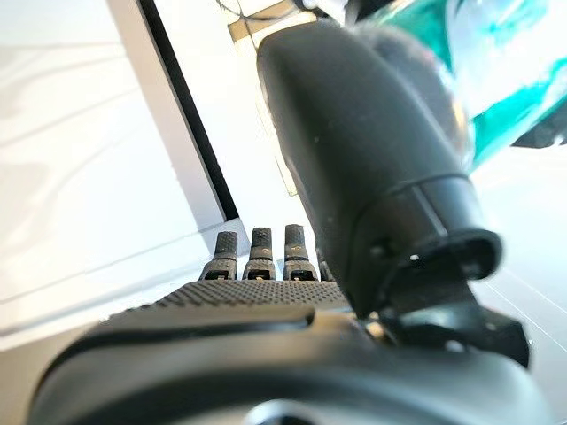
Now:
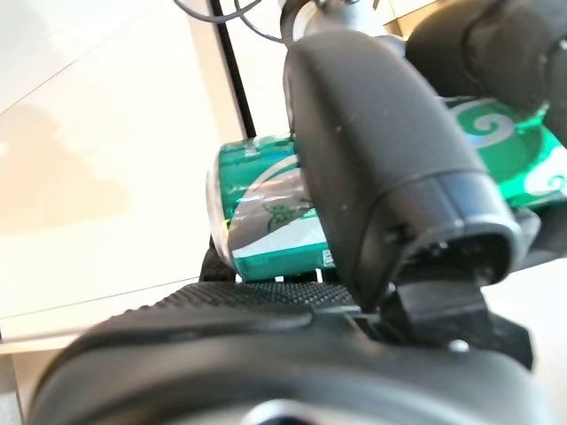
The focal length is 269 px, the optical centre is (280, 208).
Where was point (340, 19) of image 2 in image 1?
out of view
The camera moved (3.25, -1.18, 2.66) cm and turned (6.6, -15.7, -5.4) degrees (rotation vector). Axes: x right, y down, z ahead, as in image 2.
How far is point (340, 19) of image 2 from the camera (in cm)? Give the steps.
In image 1: out of view, so can't triangulate
Depth ~ 15.8 cm
